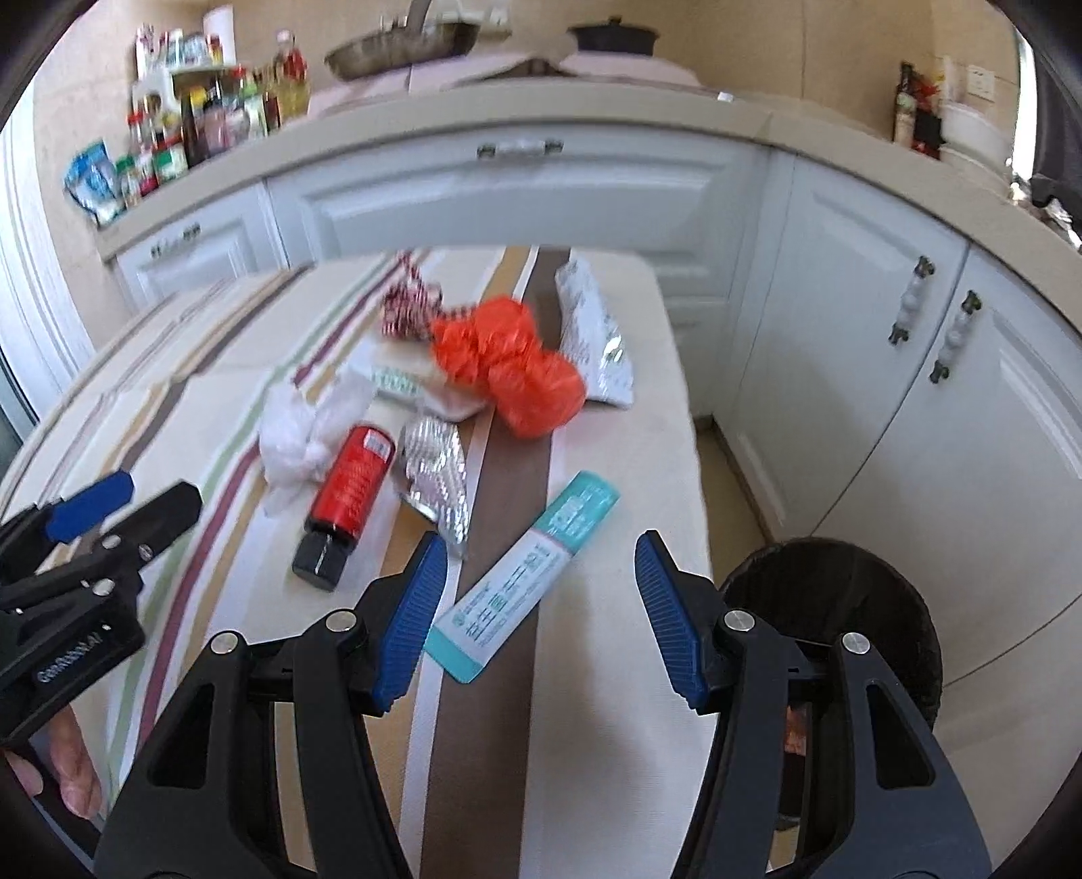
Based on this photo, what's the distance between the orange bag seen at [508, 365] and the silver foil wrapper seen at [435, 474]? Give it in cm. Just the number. 5.3
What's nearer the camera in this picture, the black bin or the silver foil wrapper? silver foil wrapper
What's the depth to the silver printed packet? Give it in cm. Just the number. 21.4
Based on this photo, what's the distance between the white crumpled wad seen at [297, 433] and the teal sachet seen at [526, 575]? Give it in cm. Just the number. 11.1
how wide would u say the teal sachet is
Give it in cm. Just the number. 2.0
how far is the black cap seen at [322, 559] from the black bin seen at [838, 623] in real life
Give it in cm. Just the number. 46.5
